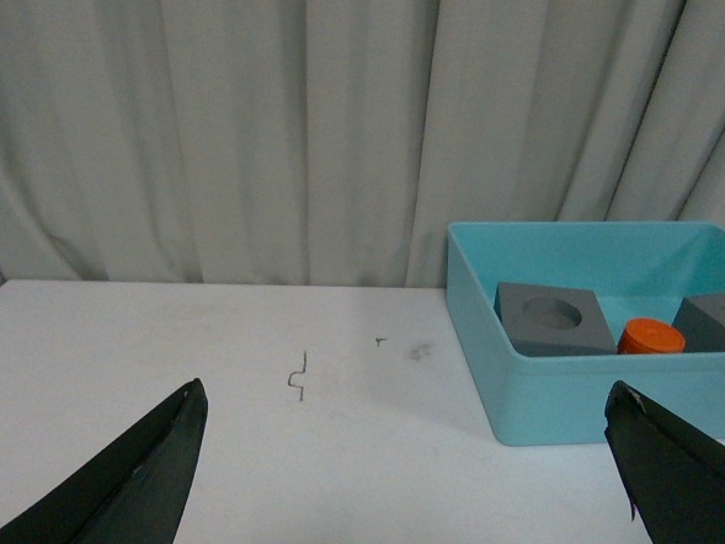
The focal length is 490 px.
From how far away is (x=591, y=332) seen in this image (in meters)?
0.412

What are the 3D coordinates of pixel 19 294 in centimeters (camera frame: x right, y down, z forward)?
(-42.5, 2.8, 59.2)

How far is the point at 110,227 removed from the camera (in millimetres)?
565

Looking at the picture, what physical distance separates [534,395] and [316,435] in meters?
0.182

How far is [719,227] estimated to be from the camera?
1.839 ft

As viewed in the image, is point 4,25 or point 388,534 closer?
point 388,534

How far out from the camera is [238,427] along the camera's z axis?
16.63 inches

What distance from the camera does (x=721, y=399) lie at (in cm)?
39.1

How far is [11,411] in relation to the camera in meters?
0.433

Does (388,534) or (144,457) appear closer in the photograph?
(144,457)

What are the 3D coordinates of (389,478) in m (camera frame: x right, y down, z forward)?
(0.021, 0.162, 0.383)

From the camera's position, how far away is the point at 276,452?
40.1 centimetres

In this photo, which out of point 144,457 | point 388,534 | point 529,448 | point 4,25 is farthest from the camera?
point 4,25

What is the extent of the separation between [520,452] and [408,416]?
3.85 inches

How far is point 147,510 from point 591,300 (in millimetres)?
450

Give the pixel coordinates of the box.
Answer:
(549, 405)

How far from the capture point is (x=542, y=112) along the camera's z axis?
509 mm

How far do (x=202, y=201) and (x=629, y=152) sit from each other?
0.474 meters
